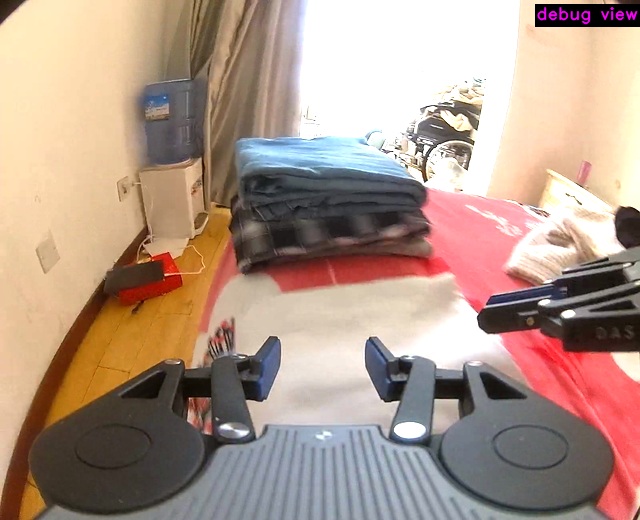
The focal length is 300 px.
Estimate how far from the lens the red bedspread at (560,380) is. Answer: Somewhere near 22.9 cm.
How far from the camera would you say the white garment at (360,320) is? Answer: It's roughly 24.2 cm from the lens.
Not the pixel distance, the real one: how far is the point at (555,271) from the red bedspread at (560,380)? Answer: 23.8 cm
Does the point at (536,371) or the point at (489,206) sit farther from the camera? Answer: Looks like the point at (489,206).
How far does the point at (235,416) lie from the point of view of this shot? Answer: 6.7 cm or so.
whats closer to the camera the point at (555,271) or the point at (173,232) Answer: The point at (555,271), by the look of it.
